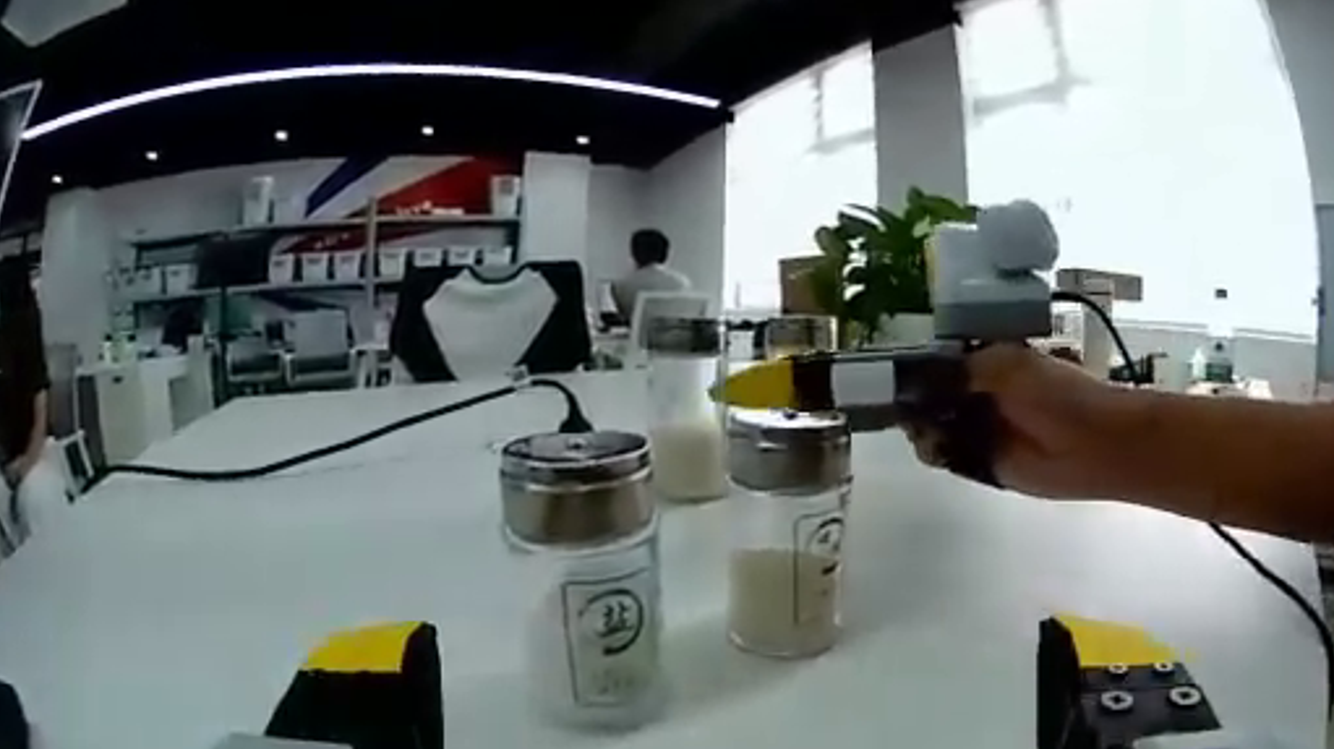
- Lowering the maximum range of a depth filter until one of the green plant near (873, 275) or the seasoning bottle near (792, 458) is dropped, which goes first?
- The green plant.
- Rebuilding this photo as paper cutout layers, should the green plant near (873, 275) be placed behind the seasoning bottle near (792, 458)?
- Yes.
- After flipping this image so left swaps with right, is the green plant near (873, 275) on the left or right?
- Left.
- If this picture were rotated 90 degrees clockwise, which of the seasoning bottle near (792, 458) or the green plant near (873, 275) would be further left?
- The seasoning bottle.
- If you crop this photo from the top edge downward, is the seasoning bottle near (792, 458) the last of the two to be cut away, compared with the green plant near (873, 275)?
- Yes.
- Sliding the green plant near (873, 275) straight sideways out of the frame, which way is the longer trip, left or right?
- Left.
